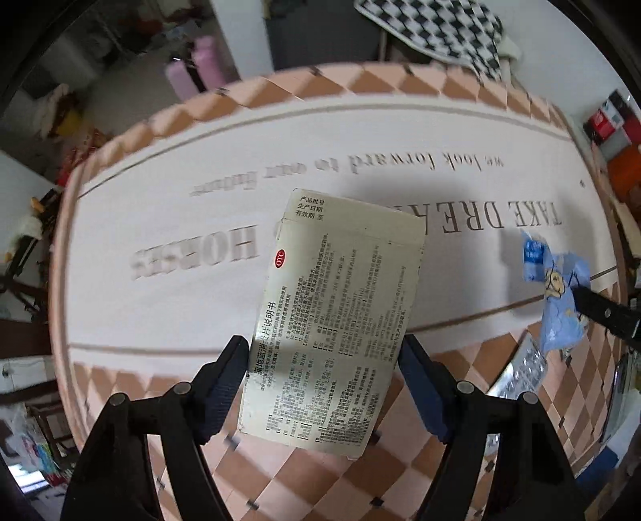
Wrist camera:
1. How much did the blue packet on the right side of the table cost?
I can't tell what it cost, as no price can be made out in the picture.
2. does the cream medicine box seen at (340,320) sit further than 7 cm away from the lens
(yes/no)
yes
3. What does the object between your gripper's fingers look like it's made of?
Thin cardboard or paperboard
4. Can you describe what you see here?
My dark gripper is around a cream box covered in Chinese text, above a table with a white, brown-checked cover printed with upside-down English words, with a blue packet and a silvery packet to the right and household clutter in the background.
